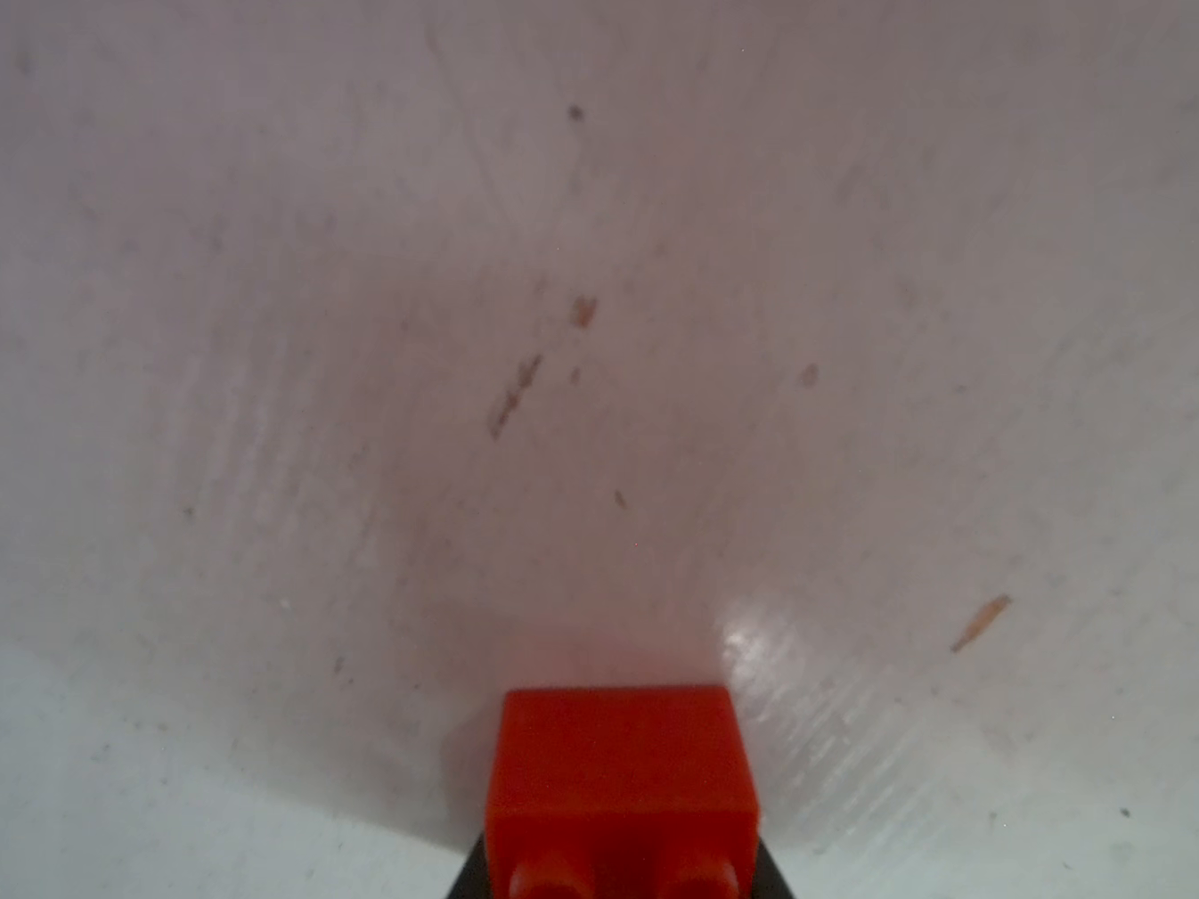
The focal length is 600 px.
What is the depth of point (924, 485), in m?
0.073
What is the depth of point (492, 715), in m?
0.085
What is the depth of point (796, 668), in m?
0.085
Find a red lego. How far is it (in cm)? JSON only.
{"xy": [623, 802], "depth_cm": 6.8}
